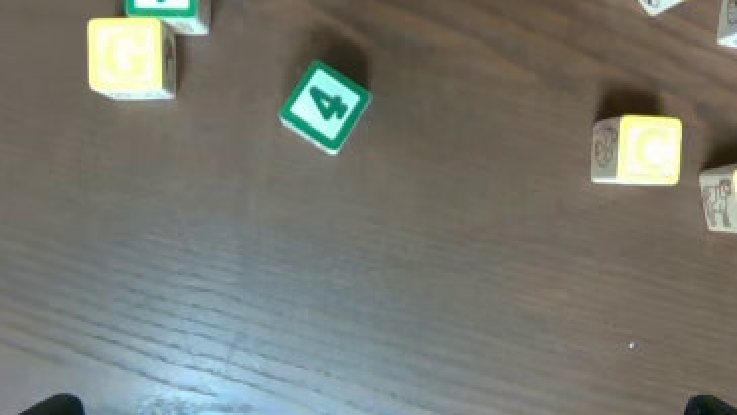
To grasp the green-lettered block at column 324, row 108, what opening width is needed, in m? Just the number.
Answer:
0.030
